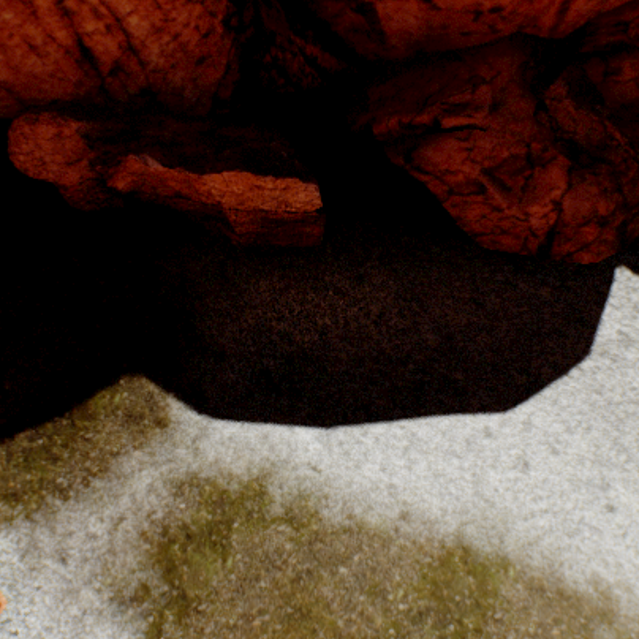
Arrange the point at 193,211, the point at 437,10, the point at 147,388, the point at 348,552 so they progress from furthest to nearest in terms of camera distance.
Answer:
1. the point at 437,10
2. the point at 193,211
3. the point at 147,388
4. the point at 348,552

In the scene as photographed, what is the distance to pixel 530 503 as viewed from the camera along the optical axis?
8.67 m

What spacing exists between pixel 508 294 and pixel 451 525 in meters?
5.23

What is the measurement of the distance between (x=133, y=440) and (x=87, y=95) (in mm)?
8241

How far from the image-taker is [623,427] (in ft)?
32.8

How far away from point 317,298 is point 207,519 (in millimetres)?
4554

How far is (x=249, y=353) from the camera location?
31.7ft

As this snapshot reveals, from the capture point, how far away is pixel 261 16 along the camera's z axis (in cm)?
1257

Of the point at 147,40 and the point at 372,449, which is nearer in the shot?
the point at 372,449

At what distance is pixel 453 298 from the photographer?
10957 mm

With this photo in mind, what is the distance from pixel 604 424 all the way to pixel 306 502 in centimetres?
601

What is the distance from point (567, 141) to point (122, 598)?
41.9 ft

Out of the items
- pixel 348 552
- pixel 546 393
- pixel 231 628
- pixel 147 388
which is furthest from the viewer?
pixel 546 393

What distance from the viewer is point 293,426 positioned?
910 centimetres

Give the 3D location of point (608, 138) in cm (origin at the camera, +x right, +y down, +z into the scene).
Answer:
(668, -423, 1171)

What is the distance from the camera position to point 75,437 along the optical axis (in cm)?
811

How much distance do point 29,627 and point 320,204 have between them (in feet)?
25.6

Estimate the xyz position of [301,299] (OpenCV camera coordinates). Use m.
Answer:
(-0.38, -0.42, 10.17)

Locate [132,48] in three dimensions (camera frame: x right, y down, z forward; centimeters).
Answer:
(-424, -614, 1103)

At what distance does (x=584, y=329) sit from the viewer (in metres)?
11.0

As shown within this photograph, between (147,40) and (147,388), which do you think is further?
(147,40)

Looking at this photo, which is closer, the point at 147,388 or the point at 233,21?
the point at 147,388

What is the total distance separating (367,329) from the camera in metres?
10.4
